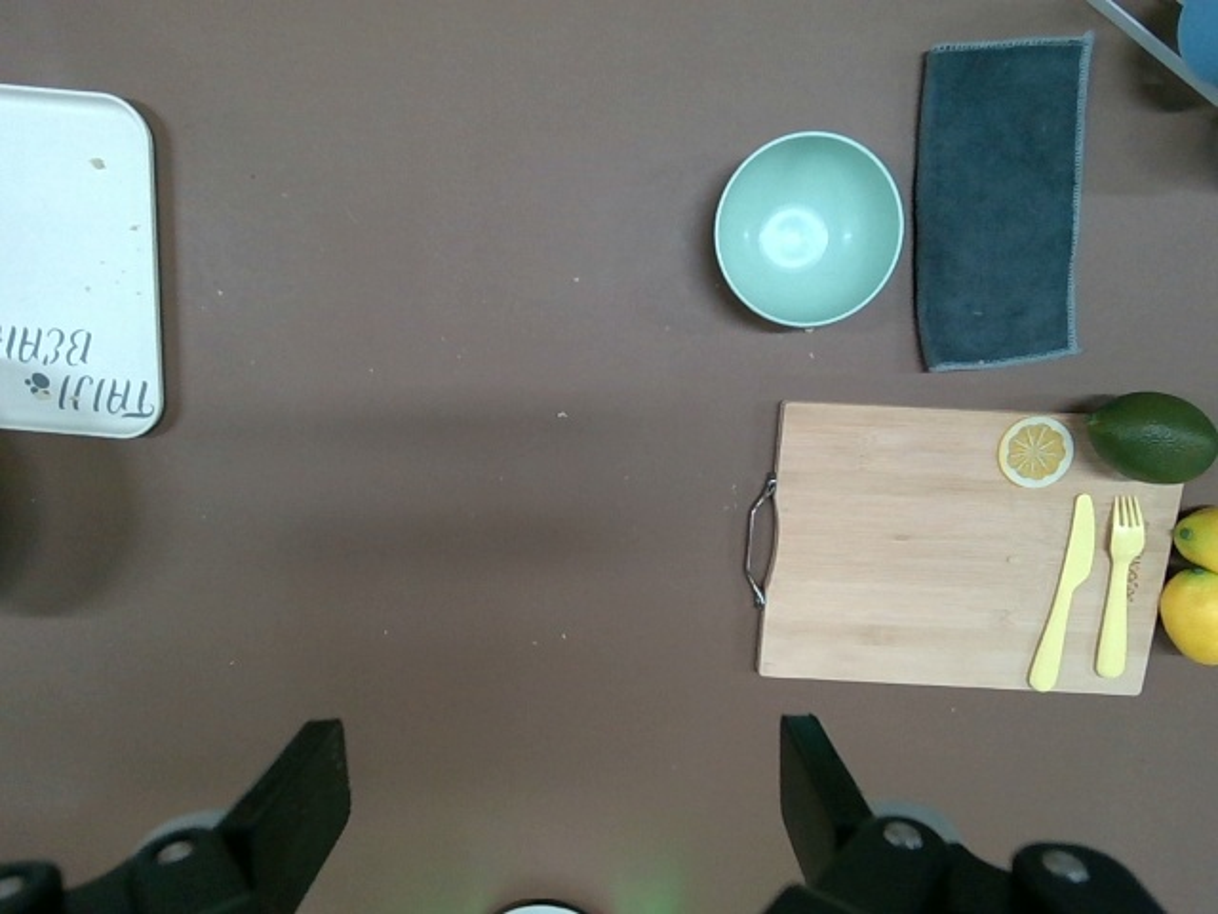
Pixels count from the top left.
Prompt: I need the width of the board. (Unit: inches)
Response: around 12.9 inches

